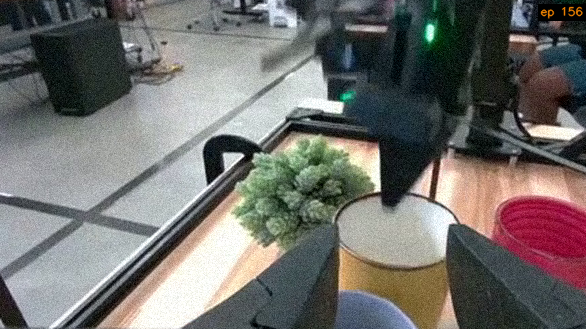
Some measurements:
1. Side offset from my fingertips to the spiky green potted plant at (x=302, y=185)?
Left: 7.0 cm
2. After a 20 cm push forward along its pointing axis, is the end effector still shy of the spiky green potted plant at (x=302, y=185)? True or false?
True
